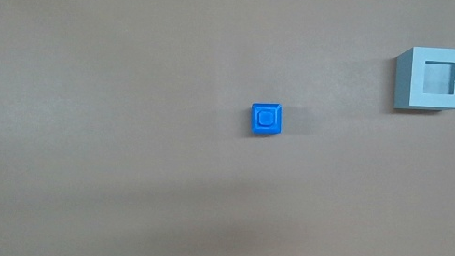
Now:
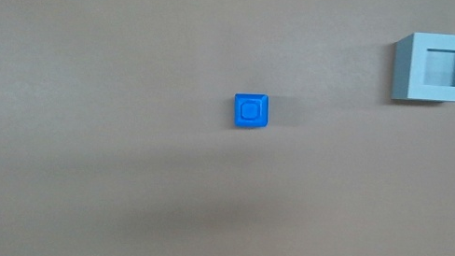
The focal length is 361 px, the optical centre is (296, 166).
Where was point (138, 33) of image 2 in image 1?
[162, 51]
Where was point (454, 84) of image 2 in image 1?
[451, 92]
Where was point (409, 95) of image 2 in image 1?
[411, 103]
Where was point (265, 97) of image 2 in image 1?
[279, 106]
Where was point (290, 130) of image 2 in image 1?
[301, 137]
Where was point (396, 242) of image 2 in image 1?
[402, 242]
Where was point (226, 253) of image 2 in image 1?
[241, 255]
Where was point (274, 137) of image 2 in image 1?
[286, 145]
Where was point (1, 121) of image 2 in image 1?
[35, 133]
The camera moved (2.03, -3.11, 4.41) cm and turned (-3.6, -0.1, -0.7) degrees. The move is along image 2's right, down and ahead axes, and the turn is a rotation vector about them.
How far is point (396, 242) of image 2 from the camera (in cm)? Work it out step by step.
Same point in image 1: (402, 242)
Lens distortion: small
With the camera's turn undone = (402, 242) rotated by (3.6, 0.1, 0.7) degrees = (401, 220)
Parallax in y = 220 - 242 = -22 px
Pixels from centre = 220 - 166 = 54 px
Depth = (focal length * move down - pixels from centre * move ahead) / parallax = (361 * (-3.11) - 54 * 4.41) / (-22) = (-1122.71 - 238.14) / (-22) = -1360.85 / (-22) = 61.9 cm
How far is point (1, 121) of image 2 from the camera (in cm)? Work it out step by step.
Same point in image 1: (35, 133)
Lens distortion: too large to triangulate
Depth ~ 56.6 cm
